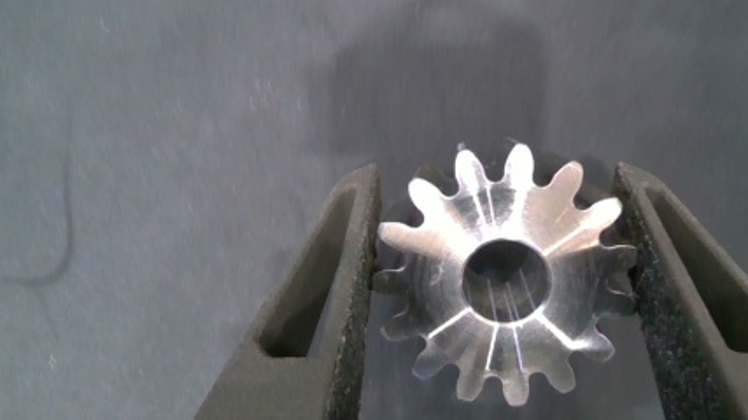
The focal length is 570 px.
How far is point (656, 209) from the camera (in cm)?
10.2
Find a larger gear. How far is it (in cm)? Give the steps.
Pixel: (510, 270)
Opposite edges: (494, 376), (518, 145)
Span in the image = sqrt((518 - 494)**2 + (376 - 145)**2) = 232 px
True span ~ 4.4 cm
Depth = focal length * true span / span in the image = 570 * 4.4 / 232 = 10.8 cm
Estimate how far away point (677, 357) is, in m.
0.086
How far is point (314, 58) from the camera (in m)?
0.145
